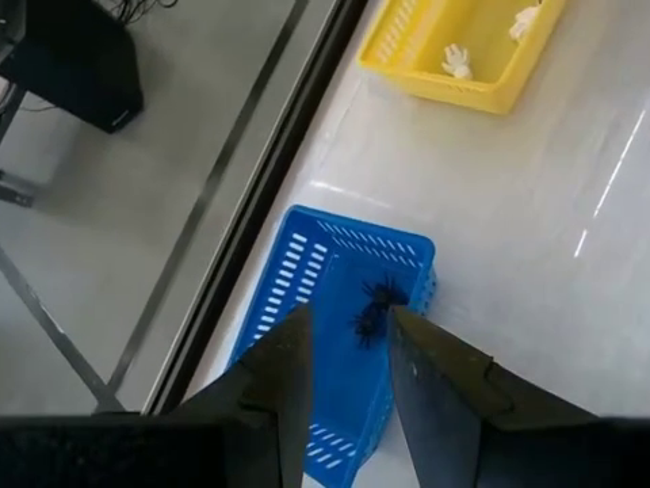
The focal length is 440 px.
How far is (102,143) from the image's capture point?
7.683 ft

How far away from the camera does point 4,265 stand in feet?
8.379

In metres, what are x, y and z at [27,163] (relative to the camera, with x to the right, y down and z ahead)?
(-1.914, -0.518, 2.741)

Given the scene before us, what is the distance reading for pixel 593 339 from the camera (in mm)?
249

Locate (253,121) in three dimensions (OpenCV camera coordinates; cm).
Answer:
(-28.8, -49.2, 175.9)

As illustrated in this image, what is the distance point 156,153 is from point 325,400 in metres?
1.984

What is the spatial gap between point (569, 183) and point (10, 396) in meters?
2.664

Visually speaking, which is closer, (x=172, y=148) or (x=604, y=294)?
(x=604, y=294)

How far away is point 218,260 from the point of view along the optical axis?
1.304ft

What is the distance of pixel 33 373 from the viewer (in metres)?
2.078

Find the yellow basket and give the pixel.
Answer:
[469, 82]

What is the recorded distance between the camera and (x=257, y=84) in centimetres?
181.1

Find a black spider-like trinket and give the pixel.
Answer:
(379, 301)

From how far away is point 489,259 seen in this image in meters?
0.290

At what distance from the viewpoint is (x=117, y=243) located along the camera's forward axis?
2.013 meters

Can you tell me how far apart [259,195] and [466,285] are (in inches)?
7.68

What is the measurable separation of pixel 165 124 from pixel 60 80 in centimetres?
50.2

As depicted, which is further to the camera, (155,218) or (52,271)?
(52,271)

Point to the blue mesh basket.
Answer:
[321, 258]

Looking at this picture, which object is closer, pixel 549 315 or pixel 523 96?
pixel 549 315
